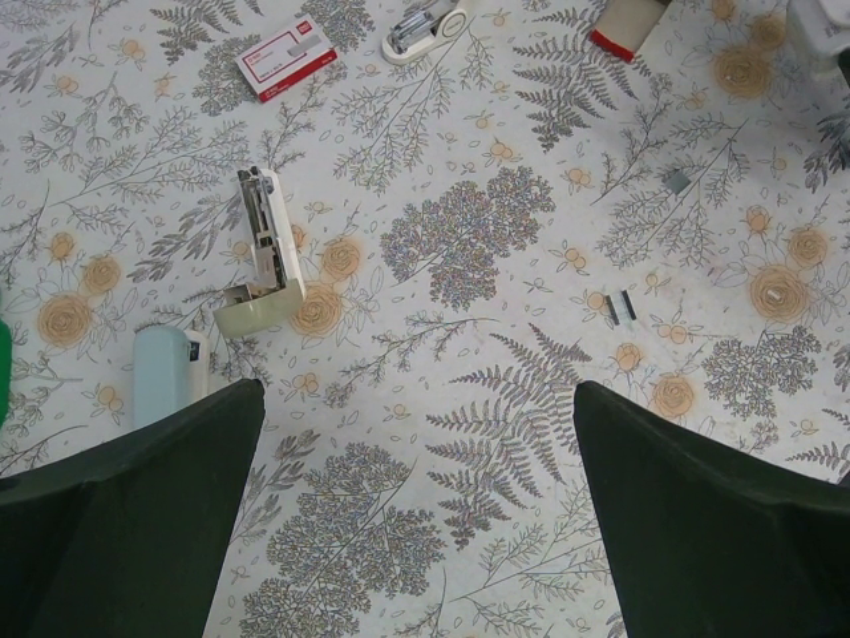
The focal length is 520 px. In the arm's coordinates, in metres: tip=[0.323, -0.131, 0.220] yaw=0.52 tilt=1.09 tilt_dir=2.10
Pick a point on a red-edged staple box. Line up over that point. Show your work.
Red-edged staple box: pixel (299, 49)
Spot straight below the gripper: (426, 418)
Error right in the image ≈ -0.095 m
Error up in the image ≈ 0.272 m
Image right, in the arm's axes = (cos(yaw), sin(yaw)) = (cos(0.52), sin(0.52)) = (0.868, 0.497)
Image up, in the arm's axes = (-sin(yaw), cos(yaw)) = (-0.497, 0.868)
Move = error right × image right + error up × image up = -0.095 × (0.868, 0.497) + 0.272 × (-0.497, 0.868) = (-0.218, 0.189) m
Target = tip + move = (0.323, -0.131) + (-0.218, 0.189) = (0.105, 0.058) m
Distance to move = √((-0.218)² + 0.189²) = 0.289 m
Lined up before the move (within 0.02 m)? 0.289 ≥ 0.02, so no
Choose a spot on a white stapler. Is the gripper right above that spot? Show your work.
White stapler: pixel (263, 305)
Spot straight below the gripper: (426, 418)
Error right in the image ≈ -0.079 m
Error up in the image ≈ 0.051 m
Image right, in the arm's axes = (cos(yaw), sin(yaw)) = (cos(0.52), sin(0.52)) = (0.868, 0.497)
Image up, in the arm's axes = (-sin(yaw), cos(yaw)) = (-0.497, 0.868)
Move = error right × image right + error up × image up = -0.079 × (0.868, 0.497) + 0.051 × (-0.497, 0.868) = (-0.094, 0.005) m
Target = tip + move = (0.323, -0.131) + (-0.094, 0.005) = (0.229, -0.126) m
Distance to move = √((-0.094)² + 0.005²) = 0.094 m
Lined up (within 0.02 m)? 0.094 ≥ 0.02, so no
